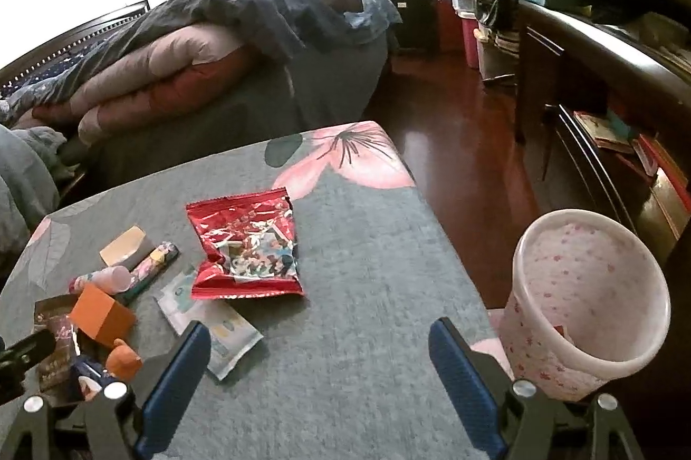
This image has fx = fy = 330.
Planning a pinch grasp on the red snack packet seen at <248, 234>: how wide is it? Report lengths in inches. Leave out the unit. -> 2.8
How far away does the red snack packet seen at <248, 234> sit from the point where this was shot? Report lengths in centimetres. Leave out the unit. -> 25.3
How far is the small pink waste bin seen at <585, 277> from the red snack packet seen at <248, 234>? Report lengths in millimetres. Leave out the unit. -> 464
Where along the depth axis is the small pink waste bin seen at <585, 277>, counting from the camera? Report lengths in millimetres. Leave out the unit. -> 359
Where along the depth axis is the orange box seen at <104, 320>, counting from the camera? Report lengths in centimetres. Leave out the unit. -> 18.9
